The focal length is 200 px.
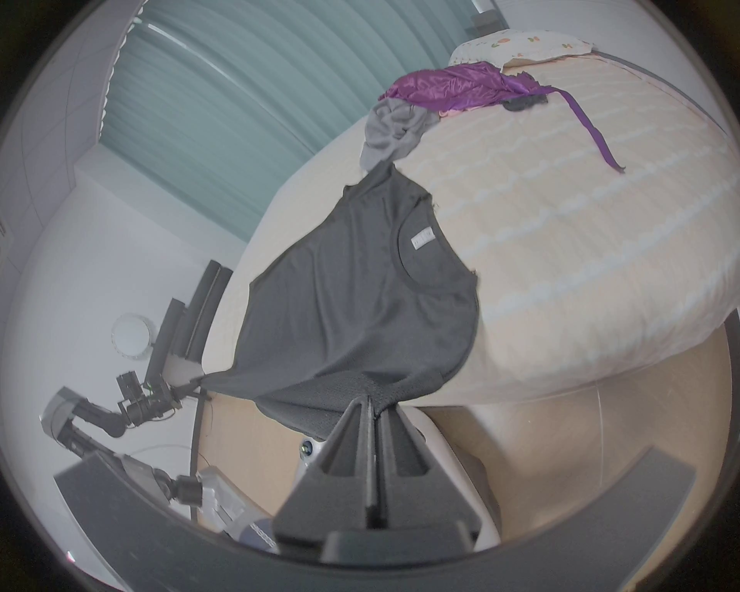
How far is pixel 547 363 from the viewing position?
133mm

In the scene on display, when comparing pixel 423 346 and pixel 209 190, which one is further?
pixel 209 190

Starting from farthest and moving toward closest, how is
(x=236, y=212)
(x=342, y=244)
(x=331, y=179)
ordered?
1. (x=236, y=212)
2. (x=331, y=179)
3. (x=342, y=244)

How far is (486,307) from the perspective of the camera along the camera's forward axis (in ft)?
0.569

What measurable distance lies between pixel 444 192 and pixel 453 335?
21.6cm

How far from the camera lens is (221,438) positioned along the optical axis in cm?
122.6

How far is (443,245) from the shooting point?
22.8 centimetres

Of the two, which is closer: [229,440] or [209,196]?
[229,440]

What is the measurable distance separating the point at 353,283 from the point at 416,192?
0.594 feet

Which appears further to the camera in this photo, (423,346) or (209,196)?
(209,196)

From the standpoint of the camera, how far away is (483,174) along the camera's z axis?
0.783 ft

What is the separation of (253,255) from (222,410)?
5.167 feet

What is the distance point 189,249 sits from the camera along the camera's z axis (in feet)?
5.982

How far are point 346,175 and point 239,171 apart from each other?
1903mm

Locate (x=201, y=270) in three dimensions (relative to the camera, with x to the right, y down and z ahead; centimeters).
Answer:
(-203.9, -31.6, 196.8)

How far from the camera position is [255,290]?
0.583 m

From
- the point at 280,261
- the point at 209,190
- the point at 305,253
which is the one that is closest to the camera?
the point at 305,253

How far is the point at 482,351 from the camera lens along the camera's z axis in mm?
164

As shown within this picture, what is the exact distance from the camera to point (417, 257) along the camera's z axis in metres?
0.246

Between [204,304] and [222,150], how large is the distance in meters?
1.635

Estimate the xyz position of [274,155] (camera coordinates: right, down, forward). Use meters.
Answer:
(-0.892, -1.313, 1.517)

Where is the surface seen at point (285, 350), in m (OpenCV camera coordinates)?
(-0.154, 0.099, 0.340)

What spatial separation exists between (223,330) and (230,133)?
1866 mm
